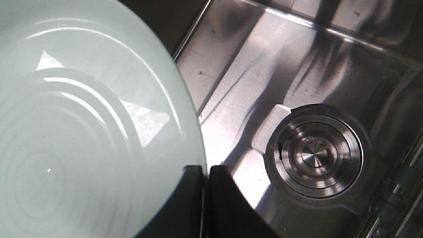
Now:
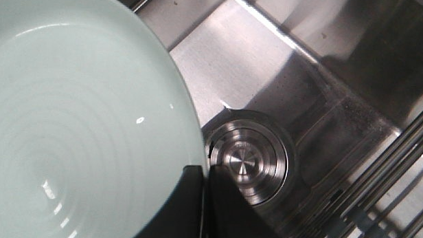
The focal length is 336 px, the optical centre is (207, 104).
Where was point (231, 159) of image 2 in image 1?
[302, 155]
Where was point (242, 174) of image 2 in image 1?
[318, 167]
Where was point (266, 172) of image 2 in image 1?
[340, 159]
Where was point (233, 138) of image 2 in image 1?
[299, 135]
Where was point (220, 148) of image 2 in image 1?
[288, 147]
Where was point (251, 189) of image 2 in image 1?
[331, 179]
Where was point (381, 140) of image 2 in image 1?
out of view
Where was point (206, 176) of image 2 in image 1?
on the gripper
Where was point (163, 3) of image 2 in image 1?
[203, 35]
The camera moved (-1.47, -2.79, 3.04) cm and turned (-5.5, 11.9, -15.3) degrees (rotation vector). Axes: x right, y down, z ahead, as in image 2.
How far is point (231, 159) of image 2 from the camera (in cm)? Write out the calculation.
Same point in image 1: (302, 155)
Lens distortion: small
Corrected for the turn = (302, 155) rotated by (5.5, -11.9, 15.3) degrees = (218, 135)
Parallax in y = 135 − 159 = -24 px
Pixels from centre = 135 − 104 = 31 px
Depth = (focal length × move down − pixels from centre × move ahead) ÷ parallax = (336 × (-2.79) − 31 × 3.04) ÷ (-24) = (-937.44 − 94.24) ÷ (-24) = -1031.68 ÷ (-24) = 43.0 cm
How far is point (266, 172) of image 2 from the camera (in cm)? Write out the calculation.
Same point in image 1: (340, 159)
Lens distortion: small
Corrected for the turn = (340, 159) rotated by (5.5, -11.9, 15.3) degrees = (250, 146)
Parallax in y = 146 − 172 = -26 px
Pixels from centre = 146 − 104 = 42 px
Depth = (focal length × move down − pixels from centre × move ahead) ÷ parallax = (336 × (-2.79) − 42 × 3.04) ÷ (-26) = (-937.44 − 127.68) ÷ (-26) = -1065.12 ÷ (-26) = 41.0 cm
